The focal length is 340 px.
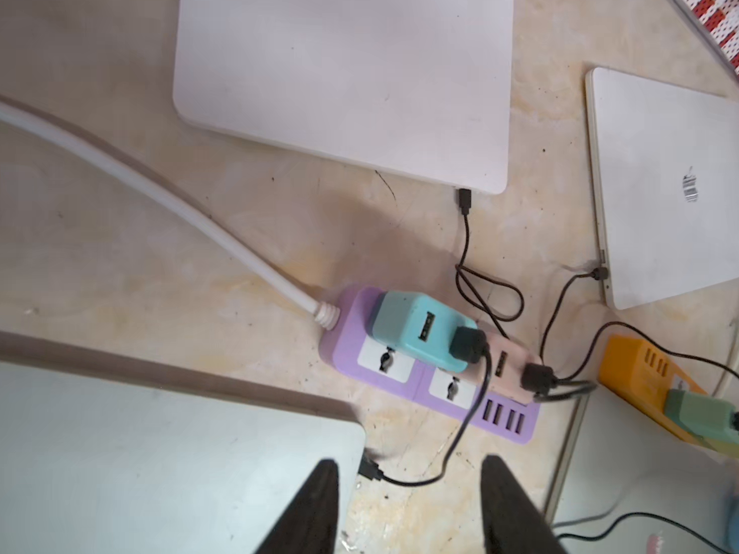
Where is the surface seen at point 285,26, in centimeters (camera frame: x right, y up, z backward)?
(-4.4, 12.8, -19.3)

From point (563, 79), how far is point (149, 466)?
1.281 feet

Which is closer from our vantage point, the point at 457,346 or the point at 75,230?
the point at 457,346

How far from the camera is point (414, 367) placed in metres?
0.195

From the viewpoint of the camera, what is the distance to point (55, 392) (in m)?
0.156

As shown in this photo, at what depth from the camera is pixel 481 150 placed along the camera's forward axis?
0.238 metres

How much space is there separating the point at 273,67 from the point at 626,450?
1.308ft

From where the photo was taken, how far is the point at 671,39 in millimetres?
357

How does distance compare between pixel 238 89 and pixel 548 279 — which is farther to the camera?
pixel 548 279

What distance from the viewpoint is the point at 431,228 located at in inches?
9.35

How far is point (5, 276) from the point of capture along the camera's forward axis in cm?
16.3

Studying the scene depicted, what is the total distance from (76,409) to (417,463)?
0.184 meters

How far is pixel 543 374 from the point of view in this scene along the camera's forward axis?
15.6 centimetres

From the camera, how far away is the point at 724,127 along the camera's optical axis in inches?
14.74

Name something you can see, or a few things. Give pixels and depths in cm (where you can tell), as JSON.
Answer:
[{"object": "thick white cord", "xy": [122, 173]}, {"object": "black cable", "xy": [453, 445]}, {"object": "teal charger", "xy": [411, 325], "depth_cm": 14.8}, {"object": "orange power strip", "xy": [642, 366], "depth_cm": 27.3}, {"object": "pink charger", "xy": [510, 360], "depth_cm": 16.5}, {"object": "purple power strip", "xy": [351, 311], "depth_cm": 18.4}]

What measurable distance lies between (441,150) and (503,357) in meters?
0.134

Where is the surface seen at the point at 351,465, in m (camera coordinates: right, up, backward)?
(-0.009, -0.104, -0.199)

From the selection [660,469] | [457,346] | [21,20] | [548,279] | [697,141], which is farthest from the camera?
[697,141]
